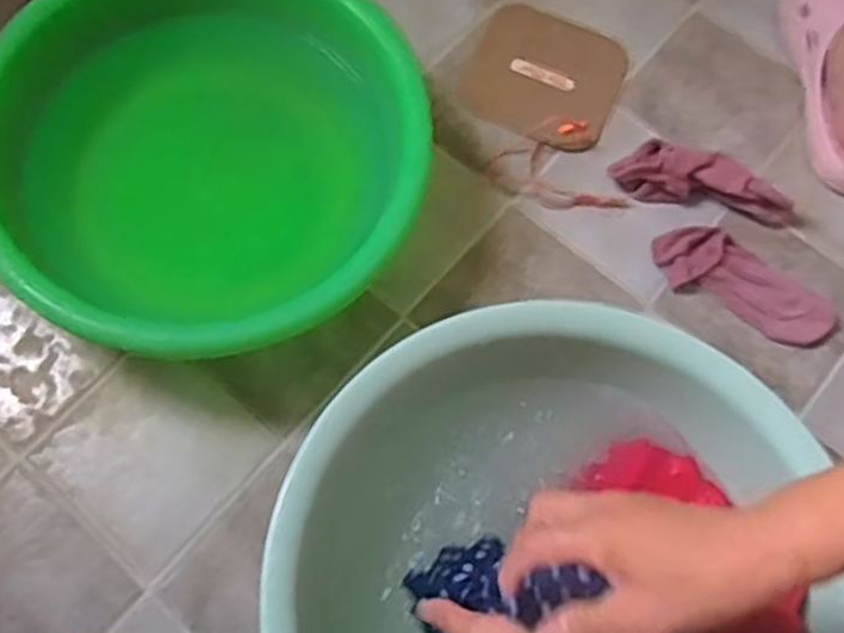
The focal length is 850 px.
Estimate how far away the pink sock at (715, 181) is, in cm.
76.1
